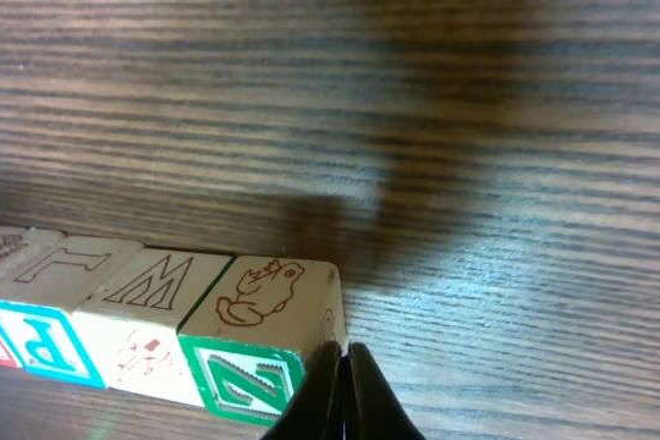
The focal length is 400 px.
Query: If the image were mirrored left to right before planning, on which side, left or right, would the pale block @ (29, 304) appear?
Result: right
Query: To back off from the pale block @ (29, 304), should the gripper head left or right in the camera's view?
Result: right
